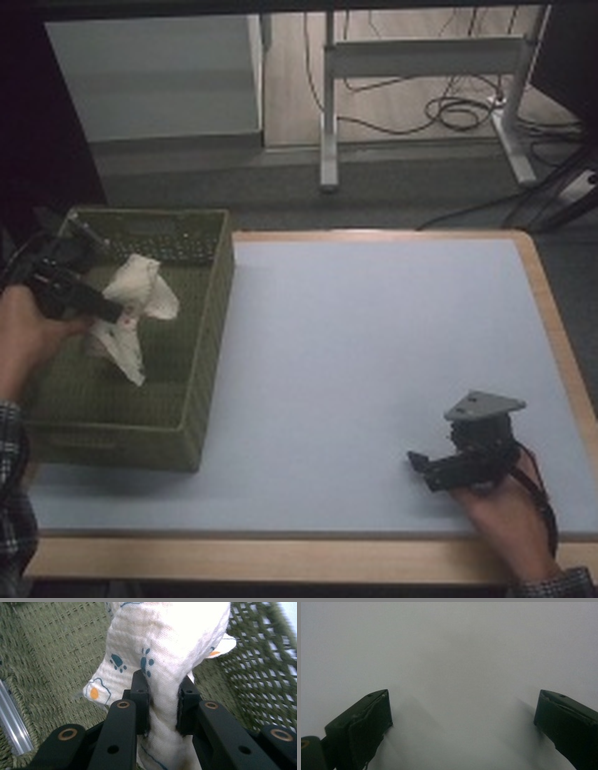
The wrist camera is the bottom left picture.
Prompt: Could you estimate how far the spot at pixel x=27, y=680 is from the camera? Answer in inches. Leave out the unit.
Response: 7.4

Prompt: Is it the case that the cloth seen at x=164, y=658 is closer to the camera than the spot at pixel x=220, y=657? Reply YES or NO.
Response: YES

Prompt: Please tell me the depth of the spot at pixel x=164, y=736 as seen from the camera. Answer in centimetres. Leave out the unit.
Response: 9.1

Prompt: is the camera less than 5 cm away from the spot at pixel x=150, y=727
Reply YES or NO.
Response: NO

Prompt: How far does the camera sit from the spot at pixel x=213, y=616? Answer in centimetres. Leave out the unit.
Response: 8.4

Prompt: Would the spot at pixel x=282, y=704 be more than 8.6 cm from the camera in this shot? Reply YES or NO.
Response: YES

